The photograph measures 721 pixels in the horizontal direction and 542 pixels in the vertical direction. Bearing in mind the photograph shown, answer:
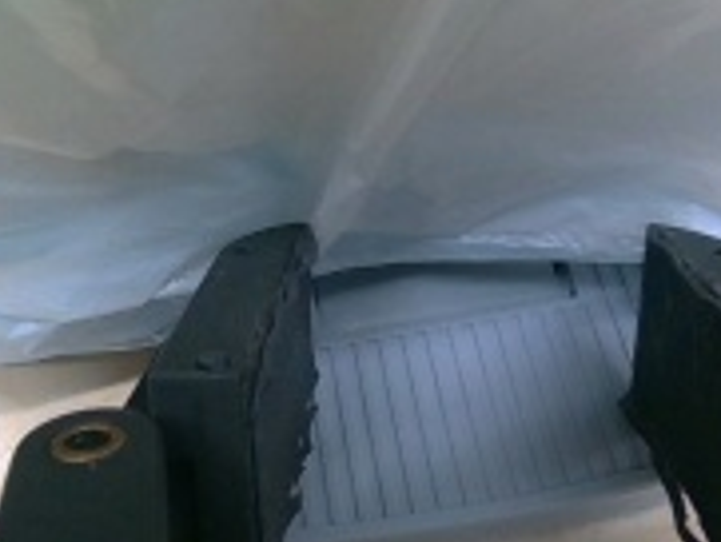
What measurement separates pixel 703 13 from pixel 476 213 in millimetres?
36

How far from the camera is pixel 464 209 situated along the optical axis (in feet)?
0.345

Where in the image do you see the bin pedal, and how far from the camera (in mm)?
(468, 420), 102 mm

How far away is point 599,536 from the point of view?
0.321 ft

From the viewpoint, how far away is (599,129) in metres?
0.095

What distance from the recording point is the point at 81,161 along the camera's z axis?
0.298 ft

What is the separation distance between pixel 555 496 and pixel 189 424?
0.150ft

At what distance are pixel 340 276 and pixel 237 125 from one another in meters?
0.033

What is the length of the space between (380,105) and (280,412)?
0.104 ft

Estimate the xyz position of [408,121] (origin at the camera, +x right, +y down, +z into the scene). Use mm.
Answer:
(5, -16, 89)

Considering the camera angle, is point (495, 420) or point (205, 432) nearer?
point (205, 432)

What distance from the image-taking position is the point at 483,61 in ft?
0.275

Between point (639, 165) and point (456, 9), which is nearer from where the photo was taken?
point (456, 9)

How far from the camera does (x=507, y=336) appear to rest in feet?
0.355

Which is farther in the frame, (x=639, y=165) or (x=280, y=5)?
(x=639, y=165)

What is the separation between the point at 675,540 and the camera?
3.98 inches

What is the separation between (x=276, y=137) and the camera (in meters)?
0.091

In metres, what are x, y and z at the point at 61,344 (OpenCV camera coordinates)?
(-0.036, 0.009, 0.108)
